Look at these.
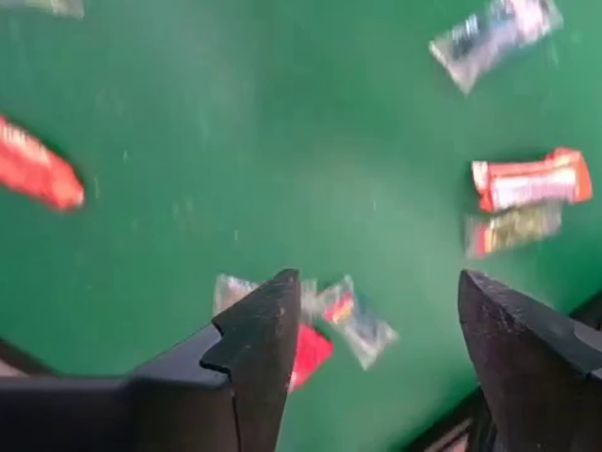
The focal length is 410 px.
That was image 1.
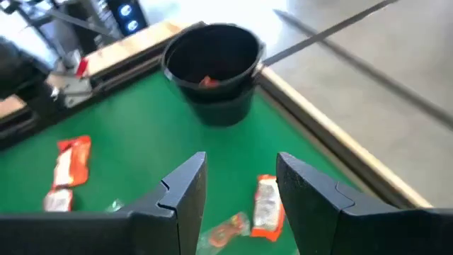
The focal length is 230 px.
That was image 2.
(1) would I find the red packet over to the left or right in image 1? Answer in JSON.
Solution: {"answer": "left"}
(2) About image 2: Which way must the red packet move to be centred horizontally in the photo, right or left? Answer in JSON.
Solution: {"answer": "right"}
